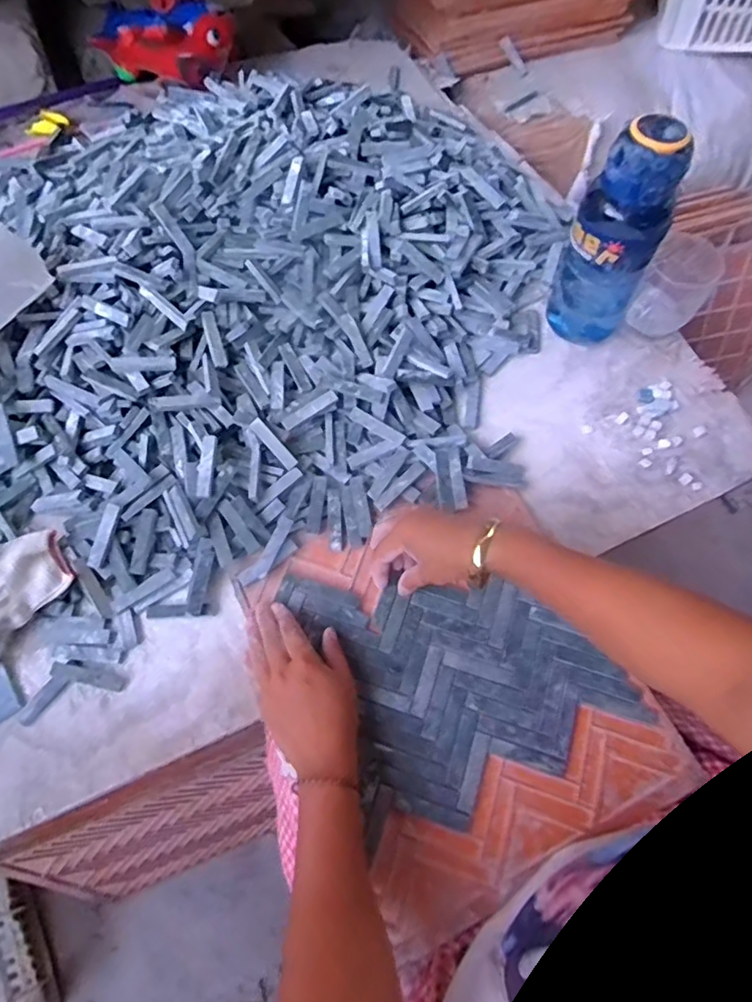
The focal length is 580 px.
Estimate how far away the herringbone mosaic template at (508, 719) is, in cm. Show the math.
Endpoints: (304, 538), (515, 888)
Actual size ≈ 36.9 cm
Apparent size = √((515 − 304)² + (888 − 538)²) = 409 px
Depth = focal length × actual size / apparent size = 580 × 36.9 / 409 = 52.3 cm
